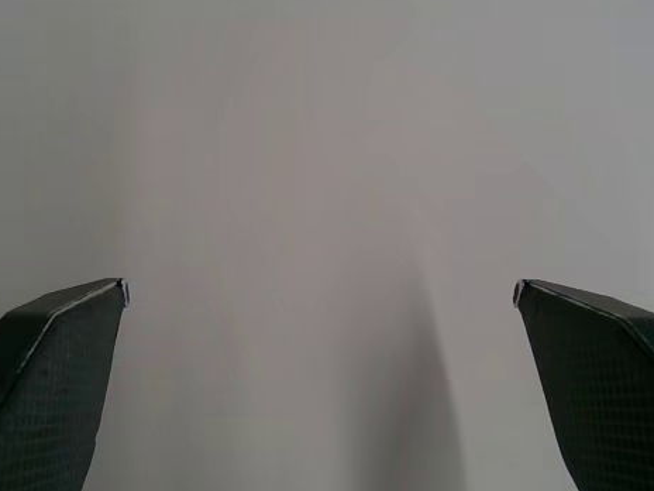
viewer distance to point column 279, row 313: 11.0 centimeters.
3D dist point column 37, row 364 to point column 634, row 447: 7.2 centimeters.
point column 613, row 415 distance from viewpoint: 7.1 centimeters.
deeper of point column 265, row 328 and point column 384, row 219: Point column 384, row 219.
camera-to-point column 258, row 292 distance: 11.1 centimeters.
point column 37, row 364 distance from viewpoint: 6.2 centimeters.
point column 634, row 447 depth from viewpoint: 6.7 centimeters.
